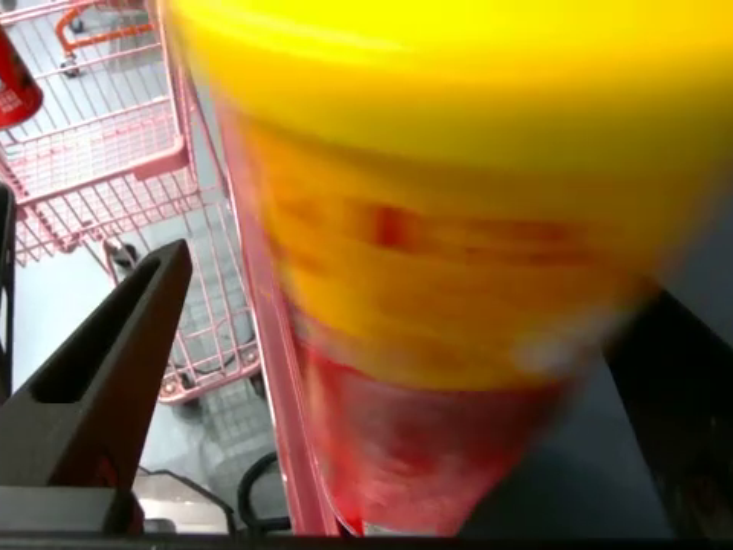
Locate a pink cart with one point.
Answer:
(100, 168)

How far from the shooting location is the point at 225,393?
4.049ft

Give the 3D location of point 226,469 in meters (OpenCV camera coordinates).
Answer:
(-0.315, 0.441, 1.121)

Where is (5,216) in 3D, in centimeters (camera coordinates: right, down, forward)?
(-38.2, -6.2, 51.4)

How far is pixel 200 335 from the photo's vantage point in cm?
130.1

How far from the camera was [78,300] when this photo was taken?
1357 mm

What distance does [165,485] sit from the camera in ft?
2.848

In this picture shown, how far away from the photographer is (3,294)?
18.66 inches

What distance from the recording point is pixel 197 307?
4.441 ft

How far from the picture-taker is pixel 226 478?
110.9 cm

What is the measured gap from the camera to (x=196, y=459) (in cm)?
113.8
